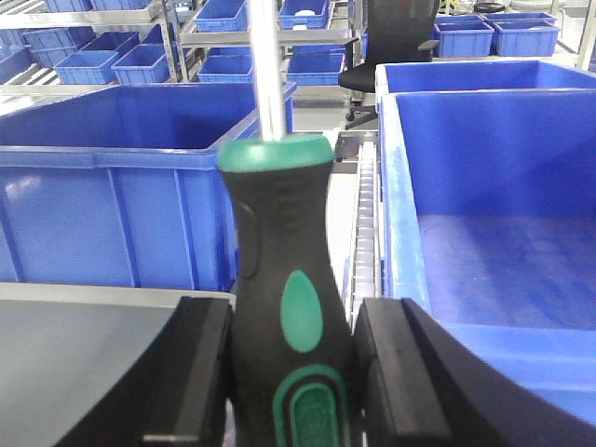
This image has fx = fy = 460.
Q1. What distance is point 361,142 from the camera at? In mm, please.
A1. 1091 mm

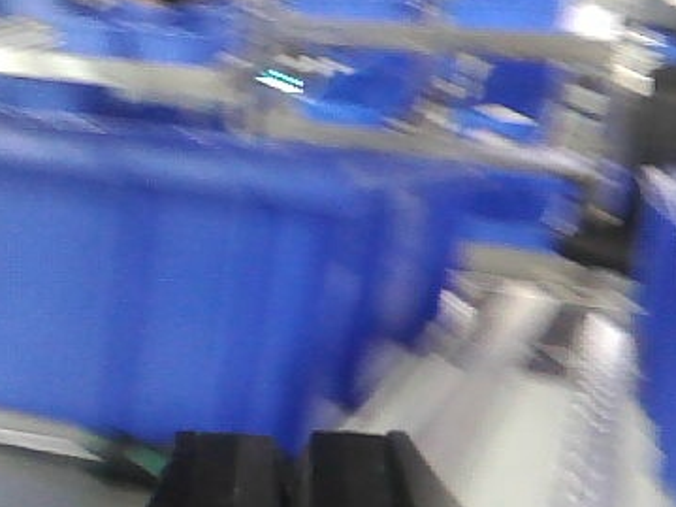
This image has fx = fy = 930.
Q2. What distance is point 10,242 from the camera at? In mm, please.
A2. 480 mm

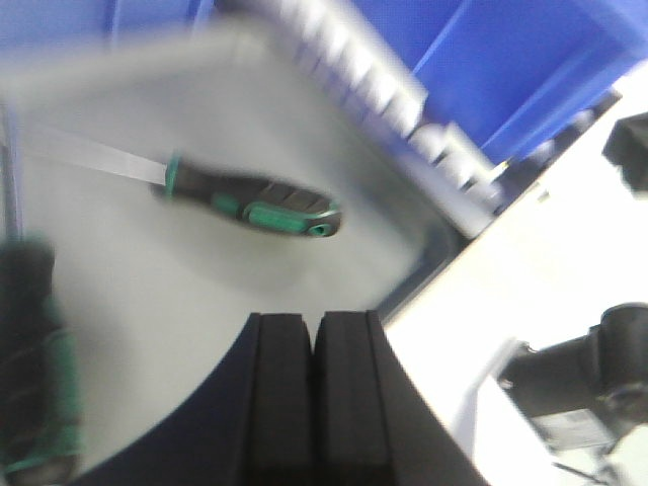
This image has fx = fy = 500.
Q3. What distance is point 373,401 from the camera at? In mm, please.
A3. 79 mm

